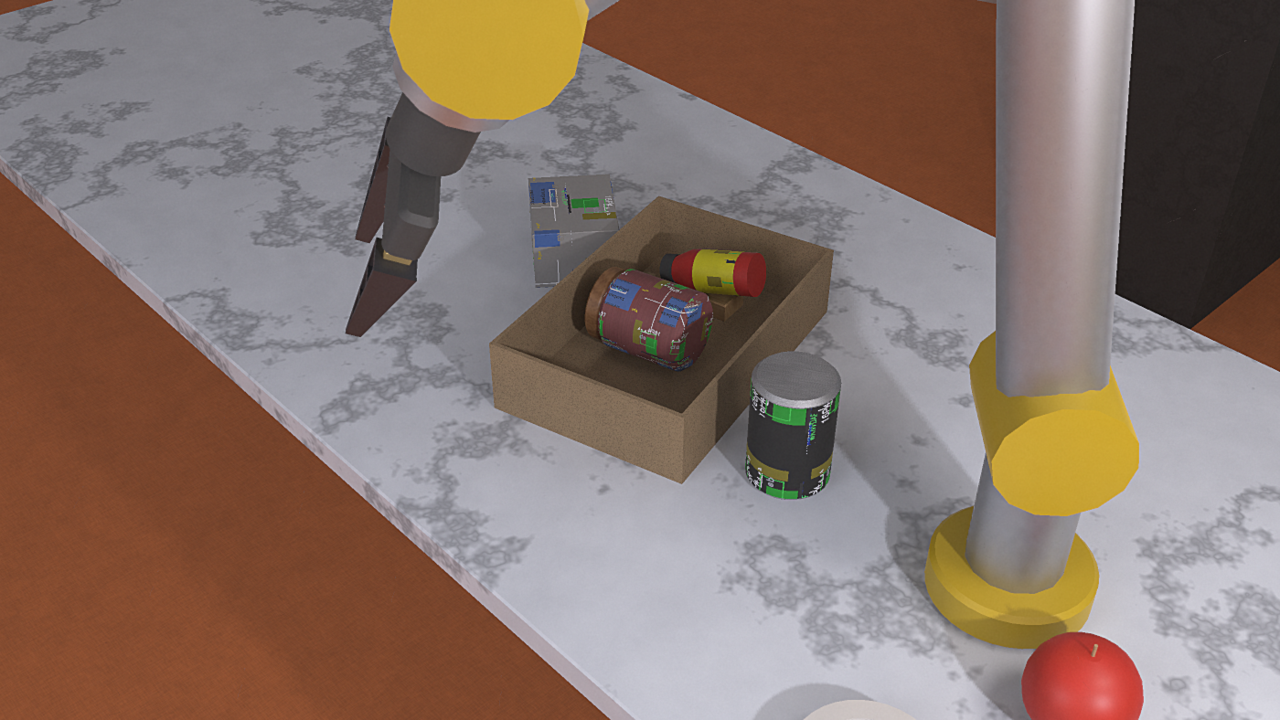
Looking at the spot at pixel (1094, 576) and the box at pixel (569, 223), what sits nearer the lens is the spot at pixel (1094, 576).
Measured from the camera, the farther of the bottle at pixel (716, 271) and the can at pixel (792, 425) is the bottle.
Between the spot at pixel (465, 486) and the box at pixel (569, 223), the distance is 33.9 centimeters.
Between the spot at pixel (1110, 92) and the jar at pixel (649, 317), the more distant from the lens is the jar at pixel (649, 317).
